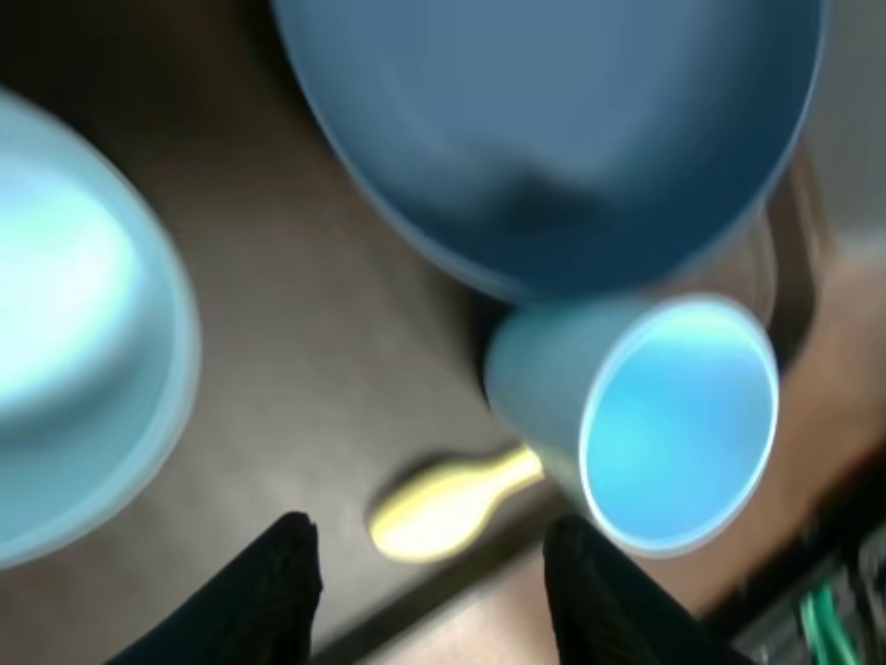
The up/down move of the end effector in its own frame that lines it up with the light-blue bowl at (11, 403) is 30 mm down.
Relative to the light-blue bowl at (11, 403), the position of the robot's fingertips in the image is lower.
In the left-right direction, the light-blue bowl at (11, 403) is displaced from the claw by 131 mm to the left.
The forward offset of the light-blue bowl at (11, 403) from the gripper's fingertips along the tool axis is 87 mm.
